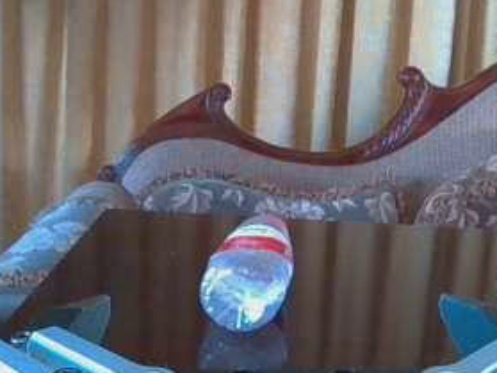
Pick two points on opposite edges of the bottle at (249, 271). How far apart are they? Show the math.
True size ≈ 6.7 cm
Edge pixels: (214, 254), (288, 291)
Size in pixels = sqrt((288 - 214)^2 + (291 - 254)^2) = 83 px
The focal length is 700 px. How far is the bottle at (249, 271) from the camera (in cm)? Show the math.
Distance = focal length * true size / size in pixels = 700 * 6.7 / 83 = 56.5 cm
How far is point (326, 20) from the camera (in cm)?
255.9
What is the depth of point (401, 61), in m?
2.596
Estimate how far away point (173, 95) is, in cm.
261.0
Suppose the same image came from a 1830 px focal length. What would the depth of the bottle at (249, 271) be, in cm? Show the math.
Distance = focal length * true size / size in pixels = 1830 * 6.7 / 83 = 147.7 cm
